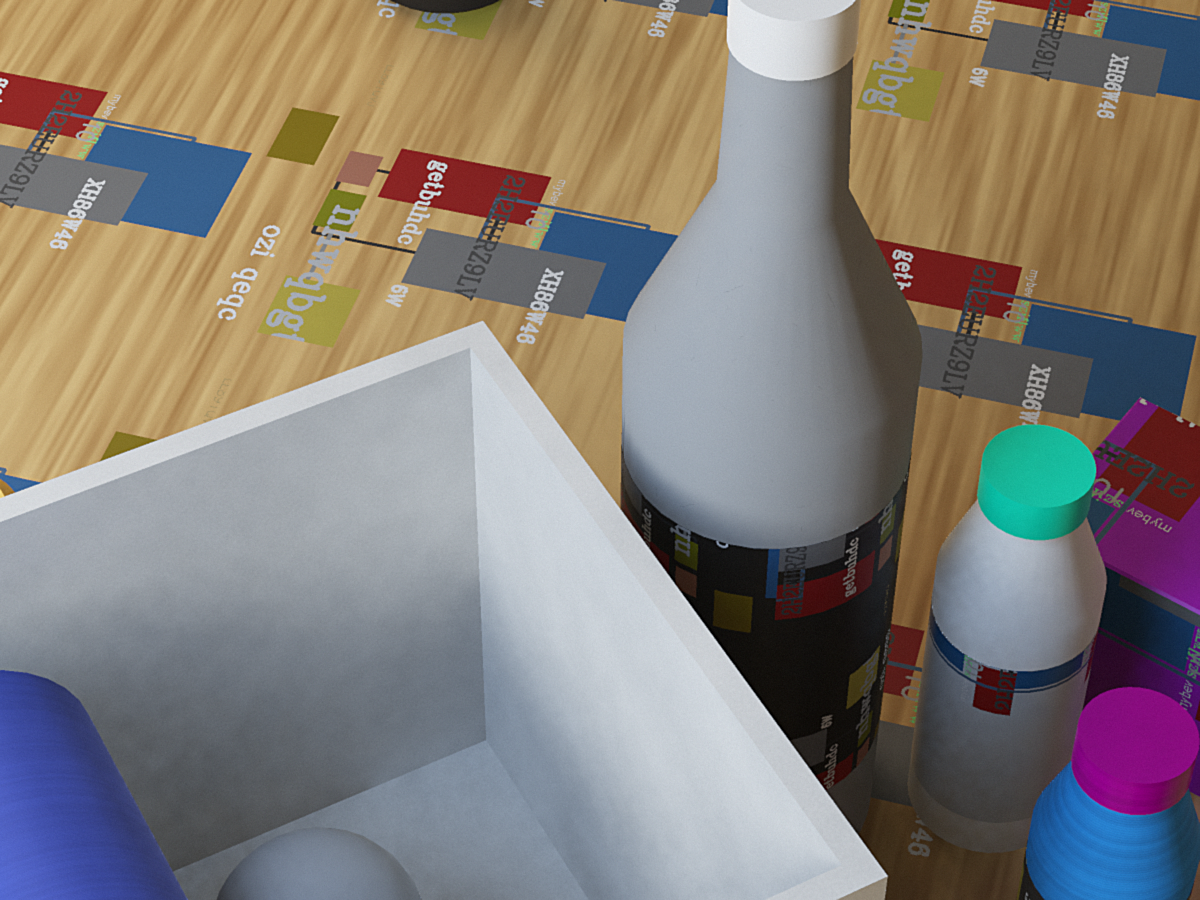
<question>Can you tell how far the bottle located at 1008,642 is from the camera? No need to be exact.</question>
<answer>80 centimetres</answer>
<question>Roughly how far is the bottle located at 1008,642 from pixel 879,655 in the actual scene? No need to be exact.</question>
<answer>4 centimetres</answer>
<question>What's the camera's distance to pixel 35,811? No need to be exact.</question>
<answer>70 centimetres</answer>
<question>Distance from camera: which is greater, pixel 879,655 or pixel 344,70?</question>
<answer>pixel 344,70</answer>
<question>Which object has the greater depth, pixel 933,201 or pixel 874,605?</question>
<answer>pixel 933,201</answer>
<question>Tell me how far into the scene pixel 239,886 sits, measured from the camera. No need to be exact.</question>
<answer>75 centimetres</answer>
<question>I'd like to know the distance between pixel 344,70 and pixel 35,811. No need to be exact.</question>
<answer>47 centimetres</answer>
